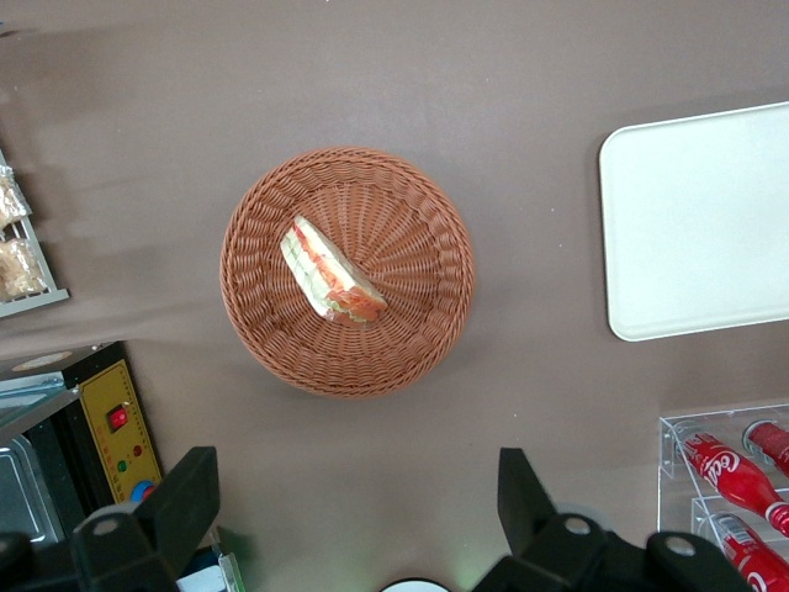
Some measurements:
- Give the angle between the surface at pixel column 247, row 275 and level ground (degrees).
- 57 deg.
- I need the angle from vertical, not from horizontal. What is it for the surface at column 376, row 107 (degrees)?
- 90 deg.
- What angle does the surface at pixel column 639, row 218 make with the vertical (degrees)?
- 90 deg.
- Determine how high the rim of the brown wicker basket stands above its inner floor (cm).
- 4 cm.
